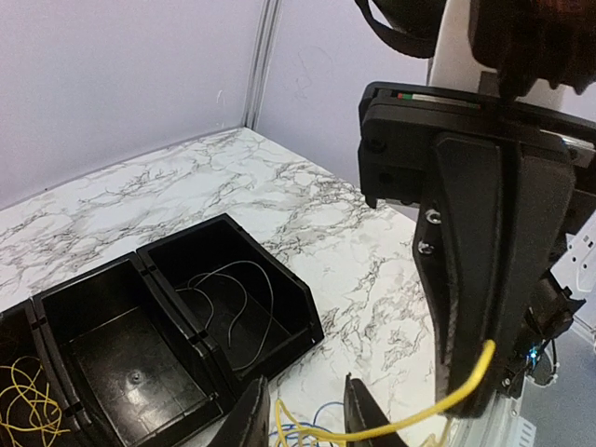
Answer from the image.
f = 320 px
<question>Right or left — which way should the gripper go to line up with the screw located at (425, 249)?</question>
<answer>right</answer>
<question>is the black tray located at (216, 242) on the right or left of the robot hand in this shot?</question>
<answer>left</answer>
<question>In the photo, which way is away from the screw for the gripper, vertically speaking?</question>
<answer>down</answer>
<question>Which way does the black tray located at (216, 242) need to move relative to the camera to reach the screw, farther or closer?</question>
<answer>closer</answer>
